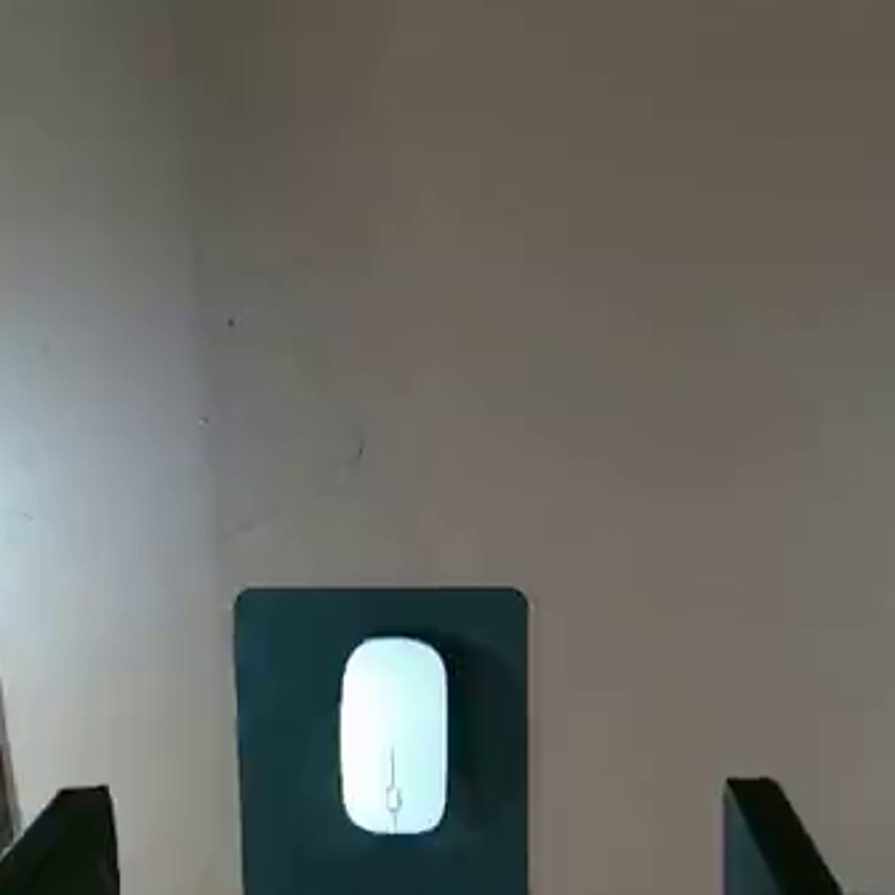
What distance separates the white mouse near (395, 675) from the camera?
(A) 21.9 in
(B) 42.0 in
A
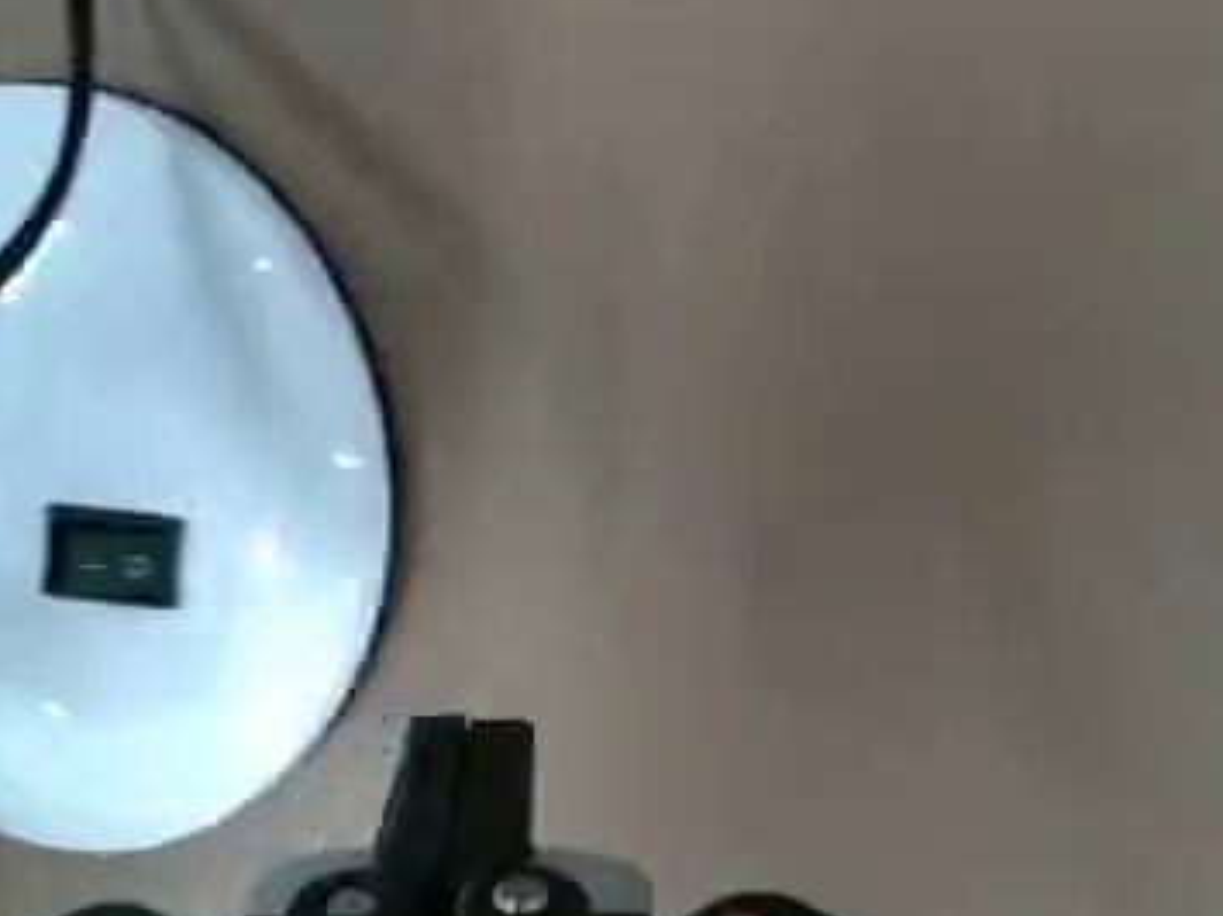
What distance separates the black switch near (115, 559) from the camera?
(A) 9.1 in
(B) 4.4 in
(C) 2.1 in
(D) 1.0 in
A
